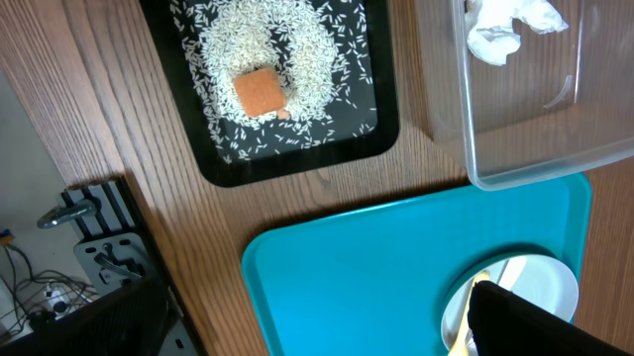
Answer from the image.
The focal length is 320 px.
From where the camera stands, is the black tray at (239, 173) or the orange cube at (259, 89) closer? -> It's the orange cube.
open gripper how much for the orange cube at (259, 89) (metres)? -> 0.037 metres
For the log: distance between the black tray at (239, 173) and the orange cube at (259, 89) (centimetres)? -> Just about 9.0 centimetres.
